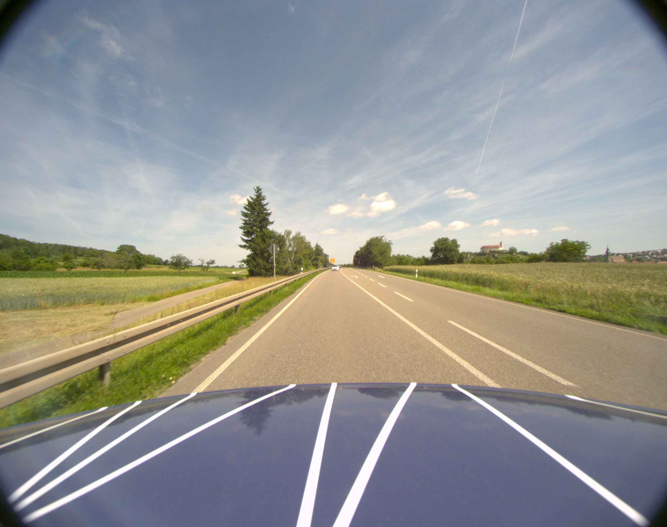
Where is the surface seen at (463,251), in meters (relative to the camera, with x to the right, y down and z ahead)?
(36.40, -4.08, 66.49)

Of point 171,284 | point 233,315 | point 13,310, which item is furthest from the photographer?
point 171,284

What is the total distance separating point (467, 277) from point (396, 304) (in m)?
11.4

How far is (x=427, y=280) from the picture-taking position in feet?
70.9

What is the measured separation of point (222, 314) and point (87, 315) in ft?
63.3

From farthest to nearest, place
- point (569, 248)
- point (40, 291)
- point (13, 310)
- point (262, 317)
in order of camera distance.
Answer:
point (569, 248) > point (40, 291) > point (13, 310) > point (262, 317)

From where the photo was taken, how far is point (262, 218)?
54.0 m

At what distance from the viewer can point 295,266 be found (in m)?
49.1

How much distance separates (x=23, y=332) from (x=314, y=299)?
16.8 m

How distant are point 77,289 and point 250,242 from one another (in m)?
30.0

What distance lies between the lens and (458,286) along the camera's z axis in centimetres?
1602

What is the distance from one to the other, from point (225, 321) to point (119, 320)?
586 inches

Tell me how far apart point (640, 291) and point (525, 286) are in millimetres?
3663

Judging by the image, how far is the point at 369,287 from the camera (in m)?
16.0

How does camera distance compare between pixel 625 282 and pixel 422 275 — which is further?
pixel 422 275

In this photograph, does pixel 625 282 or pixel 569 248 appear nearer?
pixel 625 282

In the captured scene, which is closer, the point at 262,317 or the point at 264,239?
the point at 262,317

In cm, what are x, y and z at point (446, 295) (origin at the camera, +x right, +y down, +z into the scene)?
(570, 151, 1197)

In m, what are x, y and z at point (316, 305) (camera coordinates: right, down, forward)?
(-0.76, 1.61, 9.70)

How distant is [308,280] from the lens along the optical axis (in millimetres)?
23496

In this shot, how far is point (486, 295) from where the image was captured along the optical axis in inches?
451

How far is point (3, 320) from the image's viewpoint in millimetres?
16337

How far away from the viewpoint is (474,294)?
1217cm
